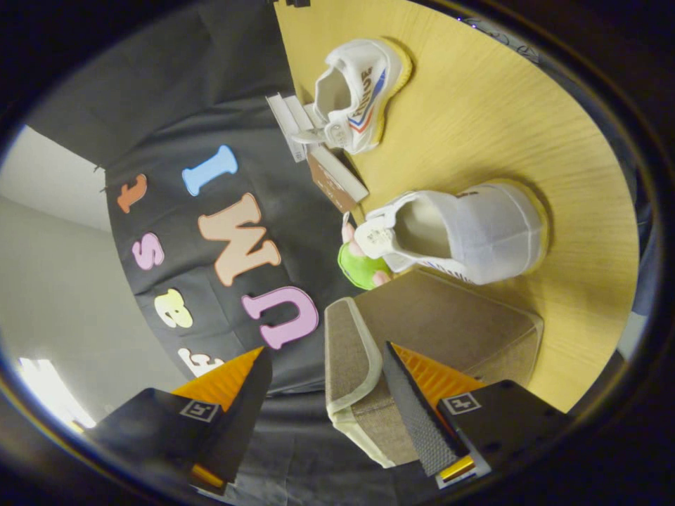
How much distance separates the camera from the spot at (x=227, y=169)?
93.4 centimeters
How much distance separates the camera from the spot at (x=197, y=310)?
99.1 centimeters
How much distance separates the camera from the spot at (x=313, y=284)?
101.7 centimeters
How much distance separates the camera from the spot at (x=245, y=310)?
100.4 centimeters
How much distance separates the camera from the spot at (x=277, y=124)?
89.2 centimeters
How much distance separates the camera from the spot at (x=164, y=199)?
94.2 centimeters
